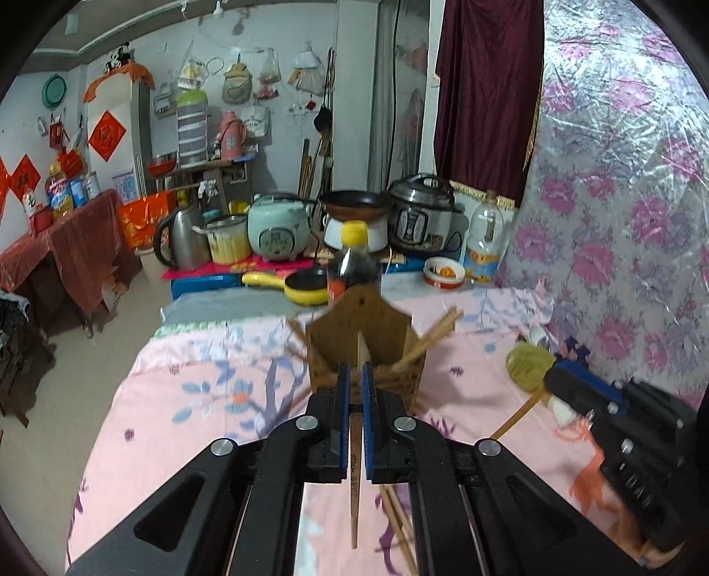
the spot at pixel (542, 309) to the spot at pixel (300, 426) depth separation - 554 millimetres
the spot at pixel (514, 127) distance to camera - 521 millimetres
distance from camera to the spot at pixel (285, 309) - 666 millimetres
